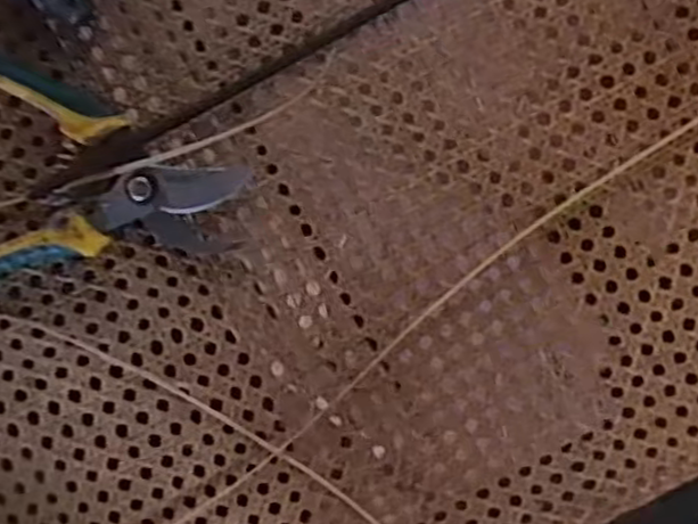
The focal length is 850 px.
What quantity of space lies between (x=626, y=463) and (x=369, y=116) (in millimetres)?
226

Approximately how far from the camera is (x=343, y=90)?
1.436ft

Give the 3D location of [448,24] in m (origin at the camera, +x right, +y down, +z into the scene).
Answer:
(0.051, -0.123, 0.434)

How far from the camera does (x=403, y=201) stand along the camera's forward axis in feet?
1.439

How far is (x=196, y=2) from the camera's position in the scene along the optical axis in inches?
17.10

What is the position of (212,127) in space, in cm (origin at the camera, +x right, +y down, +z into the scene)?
(-7.2, -7.1, 44.5)

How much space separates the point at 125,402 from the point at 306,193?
0.483 ft

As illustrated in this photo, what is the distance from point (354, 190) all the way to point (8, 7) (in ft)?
0.681

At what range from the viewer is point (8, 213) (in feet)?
1.491

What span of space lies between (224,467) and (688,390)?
248mm

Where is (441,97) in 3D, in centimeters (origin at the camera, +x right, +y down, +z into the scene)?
(4.8, -8.6, 43.6)

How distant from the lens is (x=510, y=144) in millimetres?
436

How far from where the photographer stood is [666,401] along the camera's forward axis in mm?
441

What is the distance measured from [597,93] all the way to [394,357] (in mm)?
172

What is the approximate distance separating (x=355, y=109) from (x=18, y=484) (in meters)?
0.264

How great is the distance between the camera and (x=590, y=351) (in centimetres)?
44.0

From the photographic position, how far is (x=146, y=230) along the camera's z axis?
44.3 centimetres

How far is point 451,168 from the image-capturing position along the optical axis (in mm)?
436
